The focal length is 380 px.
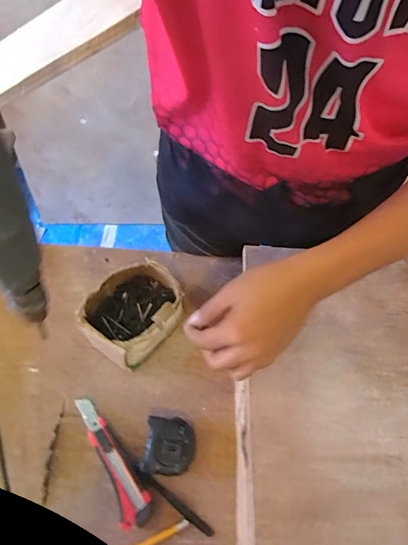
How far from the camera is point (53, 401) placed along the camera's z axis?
0.538 meters

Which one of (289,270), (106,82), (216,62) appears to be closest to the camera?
(216,62)

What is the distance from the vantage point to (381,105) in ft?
0.930

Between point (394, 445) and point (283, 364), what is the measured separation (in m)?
0.149

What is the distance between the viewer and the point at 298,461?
0.416 meters

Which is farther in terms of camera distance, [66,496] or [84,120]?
[84,120]

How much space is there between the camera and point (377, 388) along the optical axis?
45.5 cm

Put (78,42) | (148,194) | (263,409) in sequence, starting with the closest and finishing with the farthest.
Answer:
(263,409) → (78,42) → (148,194)

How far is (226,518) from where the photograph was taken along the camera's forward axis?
478mm

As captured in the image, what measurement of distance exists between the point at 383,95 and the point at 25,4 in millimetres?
1104

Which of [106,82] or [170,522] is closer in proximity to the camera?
[170,522]

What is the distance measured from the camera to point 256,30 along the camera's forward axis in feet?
0.746

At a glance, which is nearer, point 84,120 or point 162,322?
point 162,322

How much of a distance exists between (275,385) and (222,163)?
0.868ft

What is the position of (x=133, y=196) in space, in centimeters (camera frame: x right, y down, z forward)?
(-26.6, -28.8, 143.7)

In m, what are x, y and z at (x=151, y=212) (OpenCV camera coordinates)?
(-0.207, -0.235, 1.487)

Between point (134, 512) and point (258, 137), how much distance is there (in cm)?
45.3

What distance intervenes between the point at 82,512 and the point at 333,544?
0.983 ft

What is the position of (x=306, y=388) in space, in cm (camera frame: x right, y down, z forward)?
(12.3, 13.9, 45.4)

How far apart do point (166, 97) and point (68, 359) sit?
396mm

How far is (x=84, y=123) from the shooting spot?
47.08 inches

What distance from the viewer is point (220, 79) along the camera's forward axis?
0.297 meters

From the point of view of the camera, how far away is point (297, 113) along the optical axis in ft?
0.955
